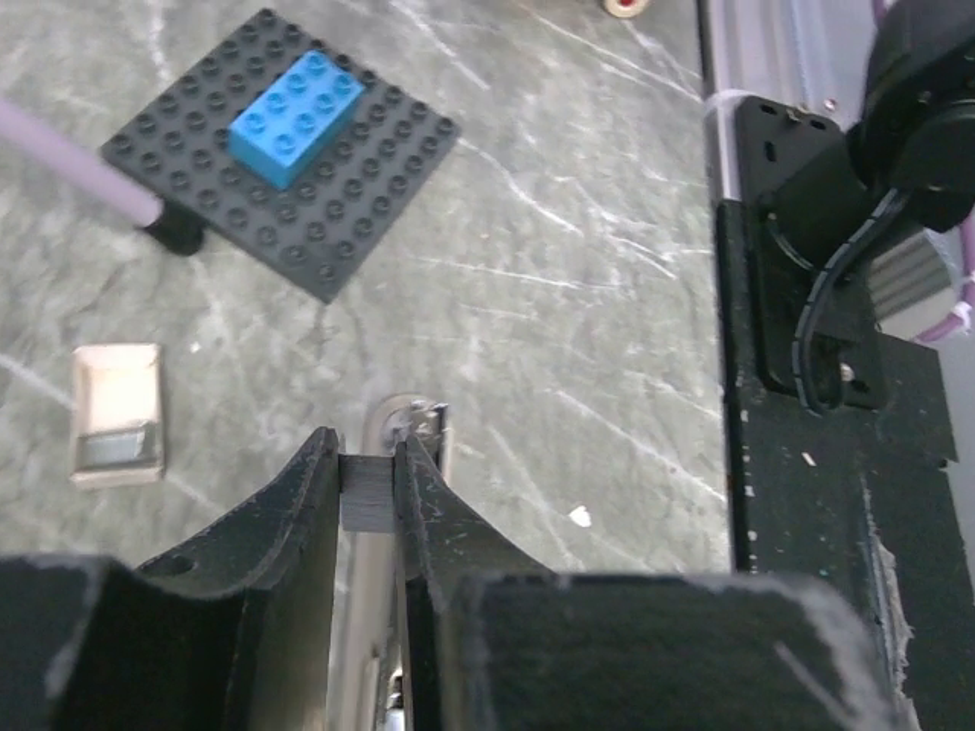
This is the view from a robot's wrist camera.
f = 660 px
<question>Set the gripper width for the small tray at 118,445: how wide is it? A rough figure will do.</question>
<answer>32 millimeters</answer>
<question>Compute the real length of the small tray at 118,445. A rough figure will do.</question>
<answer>55 millimeters</answer>
